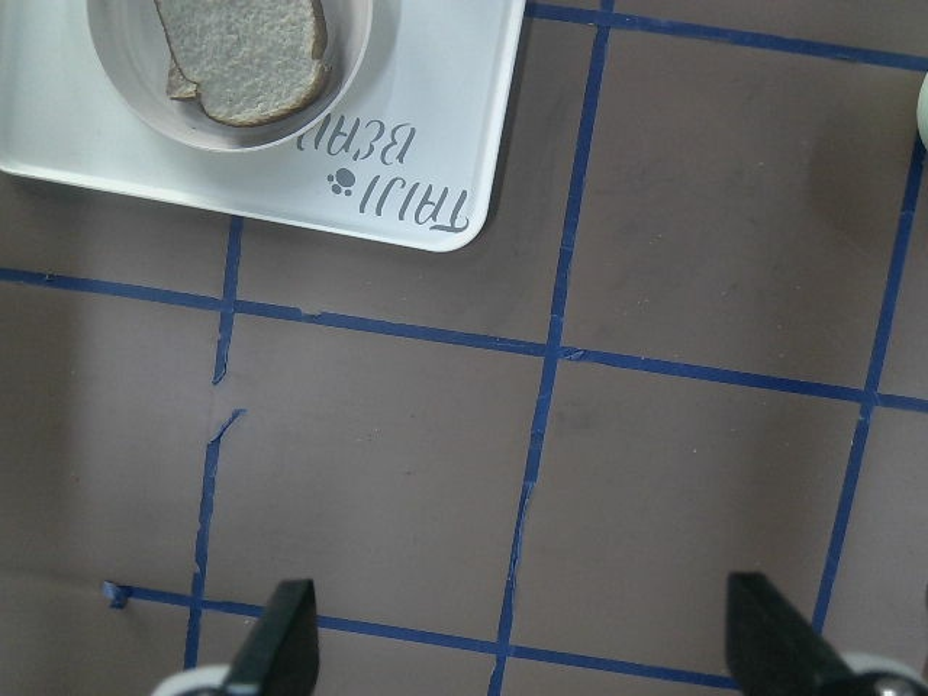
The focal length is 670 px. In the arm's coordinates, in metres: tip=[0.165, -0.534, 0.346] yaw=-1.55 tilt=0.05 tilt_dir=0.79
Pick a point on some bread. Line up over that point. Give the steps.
Bread: pixel (247, 57)
Where the gripper would land: (502, 400)
Offset right in the image ≈ -0.173 m
Offset up in the image ≈ 0.247 m
Image right, in the arm's axes = (cos(yaw), sin(yaw)) = (cos(-1.55), sin(-1.55)) = (0.021, -1.000)
Image up, in the arm's axes = (-sin(yaw), cos(yaw)) = (1.000, 0.021)
Move = offset right · image right + offset up · image up = -0.173 · (0.021, -1.000) + 0.247 · (1.000, 0.021) = (0.243, 0.178) m
Target = tip + move = (0.165, -0.534) + (0.243, 0.178) = (0.408, -0.356) m
Length of the move = √(0.243² + 0.178²) = 0.301 m
Already lined up (within 0.02 m)? 0.301 ≥ 0.02, so no
